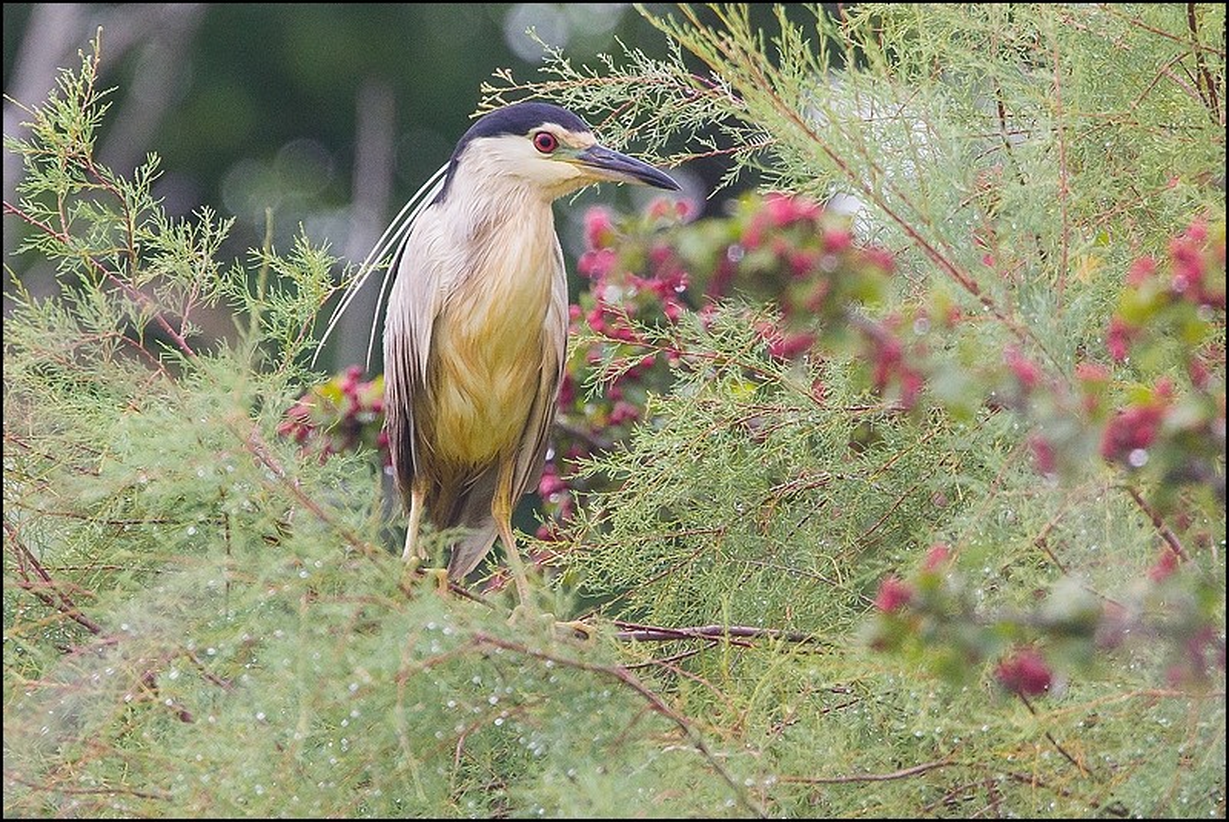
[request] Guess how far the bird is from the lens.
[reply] 5.7 ft.
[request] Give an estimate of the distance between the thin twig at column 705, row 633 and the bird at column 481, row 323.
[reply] 1.3 ft.
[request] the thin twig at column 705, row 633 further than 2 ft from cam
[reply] Yes.
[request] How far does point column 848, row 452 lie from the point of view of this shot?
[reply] 4.9 ft.
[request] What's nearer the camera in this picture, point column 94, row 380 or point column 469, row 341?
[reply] Point column 94, row 380.
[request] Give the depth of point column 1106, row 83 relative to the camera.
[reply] 4.6 ft.
